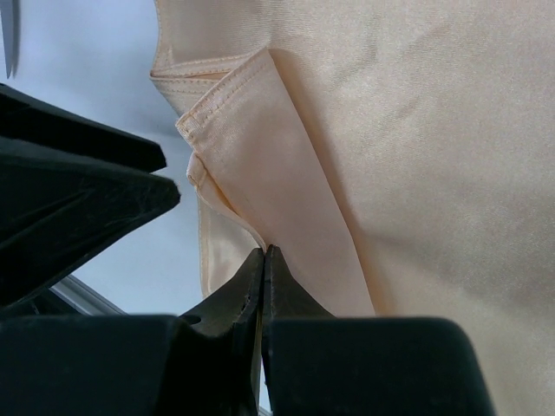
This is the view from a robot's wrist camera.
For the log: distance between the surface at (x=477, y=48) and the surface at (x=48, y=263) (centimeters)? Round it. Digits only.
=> 18
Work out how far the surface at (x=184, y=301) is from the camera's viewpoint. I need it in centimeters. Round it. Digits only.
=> 26
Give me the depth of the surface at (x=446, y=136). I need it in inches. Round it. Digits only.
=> 5
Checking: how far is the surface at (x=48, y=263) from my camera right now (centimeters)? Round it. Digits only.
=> 13
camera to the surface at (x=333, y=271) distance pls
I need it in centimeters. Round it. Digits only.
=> 17
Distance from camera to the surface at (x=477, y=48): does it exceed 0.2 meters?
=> Nope.
